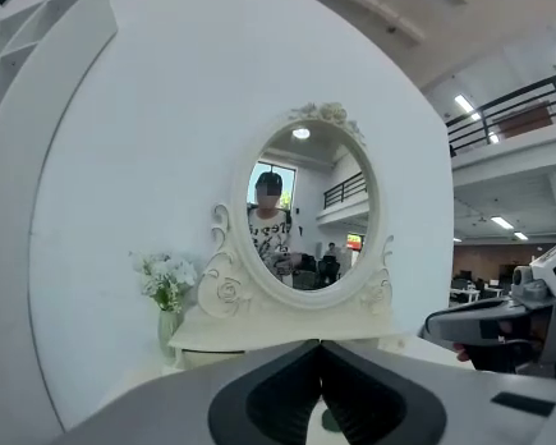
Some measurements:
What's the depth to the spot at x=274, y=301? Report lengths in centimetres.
roughly 53.0 cm
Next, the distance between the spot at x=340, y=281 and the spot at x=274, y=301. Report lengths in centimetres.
roughly 23.8 cm
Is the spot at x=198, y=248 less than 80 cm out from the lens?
yes
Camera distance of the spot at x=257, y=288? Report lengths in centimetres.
roughly 52.6 cm
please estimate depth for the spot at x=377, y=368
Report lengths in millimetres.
roughly 58 mm
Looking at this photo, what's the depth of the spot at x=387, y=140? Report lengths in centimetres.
roughly 72.5 cm
